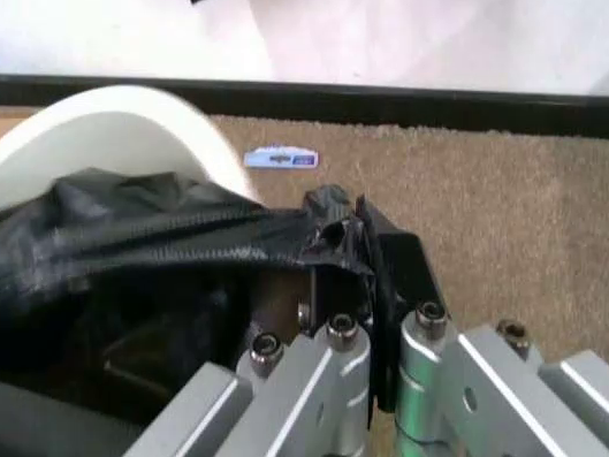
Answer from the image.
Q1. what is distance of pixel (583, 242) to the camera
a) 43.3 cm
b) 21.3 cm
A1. a

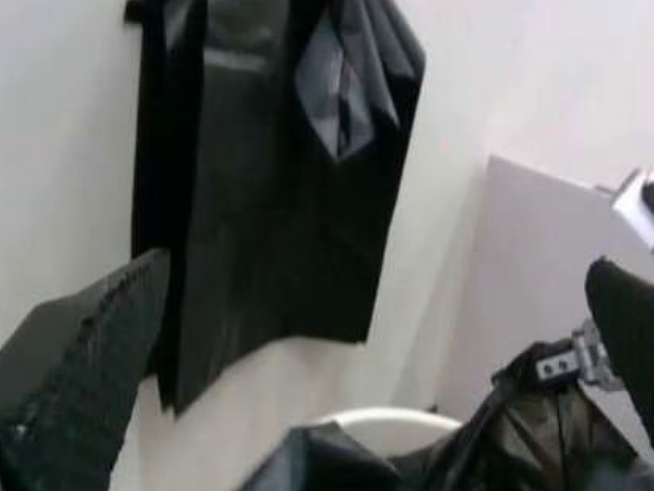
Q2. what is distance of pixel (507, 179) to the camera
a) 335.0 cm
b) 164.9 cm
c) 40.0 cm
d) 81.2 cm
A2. d

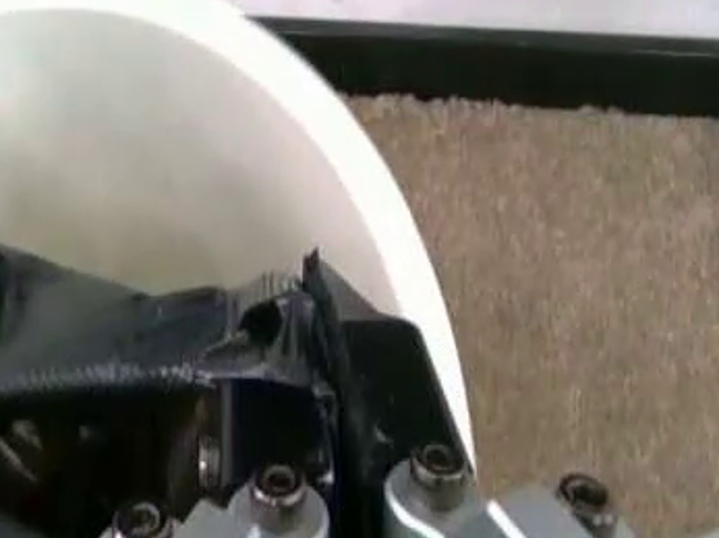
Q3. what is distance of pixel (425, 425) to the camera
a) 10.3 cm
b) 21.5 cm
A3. a

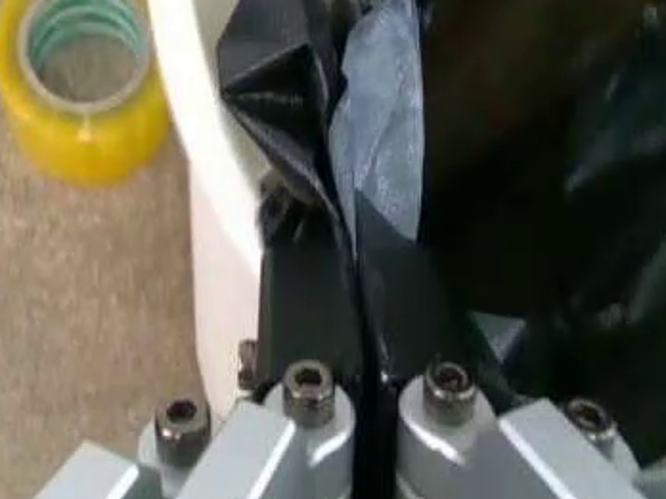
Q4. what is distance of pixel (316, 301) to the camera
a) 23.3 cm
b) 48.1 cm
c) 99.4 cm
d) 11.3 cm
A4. d

